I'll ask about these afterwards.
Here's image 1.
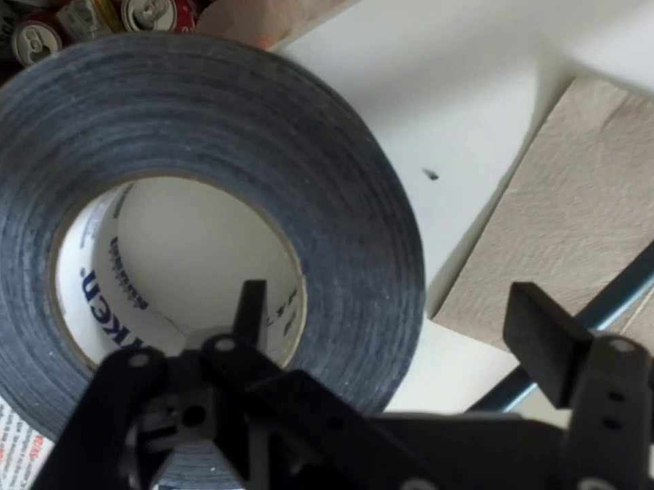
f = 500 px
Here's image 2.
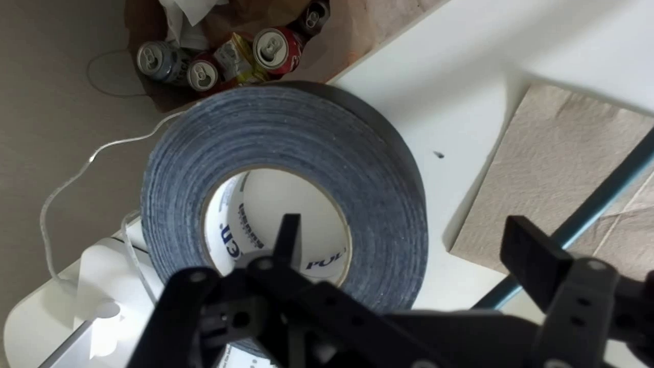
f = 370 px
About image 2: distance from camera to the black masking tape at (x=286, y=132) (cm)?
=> The black masking tape at (x=286, y=132) appears at a camera distance of 17 centimetres.
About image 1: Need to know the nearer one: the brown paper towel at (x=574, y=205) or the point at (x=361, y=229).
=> Looking at the brown paper towel at (x=574, y=205) and the point at (x=361, y=229), what sits nearer the lens is the point at (x=361, y=229).
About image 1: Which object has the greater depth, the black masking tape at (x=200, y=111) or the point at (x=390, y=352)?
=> From the camera's viewpoint, the farther of the black masking tape at (x=200, y=111) and the point at (x=390, y=352) is the point at (x=390, y=352).
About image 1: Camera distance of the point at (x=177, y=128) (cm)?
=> Along the camera's viewing axis, the point at (x=177, y=128) is 14 centimetres out.
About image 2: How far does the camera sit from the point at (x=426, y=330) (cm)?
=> The scene depth at the point at (x=426, y=330) is 9 centimetres.
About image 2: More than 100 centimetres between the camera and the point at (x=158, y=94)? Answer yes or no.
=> No
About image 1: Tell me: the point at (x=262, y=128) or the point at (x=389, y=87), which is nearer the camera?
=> Comparing the point at (x=262, y=128) with the point at (x=389, y=87), the nearer to the camera is the point at (x=262, y=128).
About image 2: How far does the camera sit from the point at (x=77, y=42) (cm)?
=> The point at (x=77, y=42) has a depth from the camera of 60 centimetres.
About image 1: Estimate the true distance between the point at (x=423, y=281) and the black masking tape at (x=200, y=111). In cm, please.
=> The point at (x=423, y=281) and the black masking tape at (x=200, y=111) are 8 centimetres apart.
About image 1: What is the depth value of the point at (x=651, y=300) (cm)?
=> The distance between the lens and the point at (x=651, y=300) is 20 centimetres.
